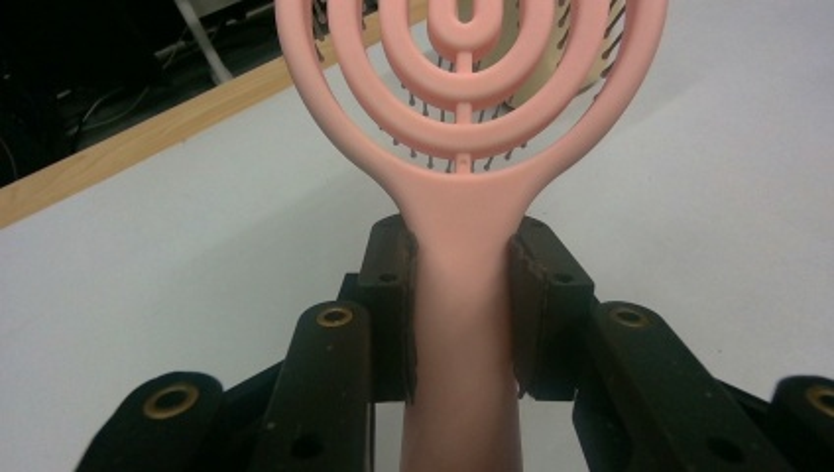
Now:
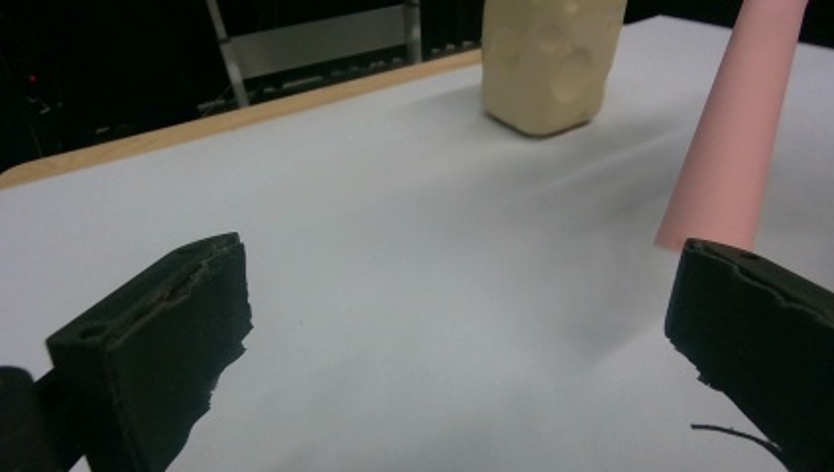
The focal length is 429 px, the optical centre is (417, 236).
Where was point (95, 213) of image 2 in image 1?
[47, 282]
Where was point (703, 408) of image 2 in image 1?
out of view
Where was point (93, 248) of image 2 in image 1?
[52, 334]
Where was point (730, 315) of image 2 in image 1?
on the gripper
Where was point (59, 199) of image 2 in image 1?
[5, 266]
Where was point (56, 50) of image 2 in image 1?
out of view
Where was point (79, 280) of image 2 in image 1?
[42, 381]
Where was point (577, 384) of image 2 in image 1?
out of view
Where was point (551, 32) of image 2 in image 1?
out of view
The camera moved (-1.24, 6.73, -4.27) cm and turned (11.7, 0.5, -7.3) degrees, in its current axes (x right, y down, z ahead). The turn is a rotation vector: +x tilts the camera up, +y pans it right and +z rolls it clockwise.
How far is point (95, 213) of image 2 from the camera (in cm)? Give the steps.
Match in image 1: (47, 282)
Lens distortion: small
Without the rotation = (47, 282) rotated by (-11.7, -0.5, 7.3) degrees = (20, 324)
Disparity in y = 324 - 213 = 111 px
Pixels from centre = 324 - 236 = 88 px
Depth = (focal length × move down - pixels from centre × move ahead) / disparity = (429 × 6.73 - 88 × (-4.27)) / 111 = (2887.17 - (-375.76)) / 111 = 3262.93 / 111 = 29.4 cm
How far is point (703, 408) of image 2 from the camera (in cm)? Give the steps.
Match in image 1: out of view, so can't triangulate
Depth by eye ≈ 16.9 cm
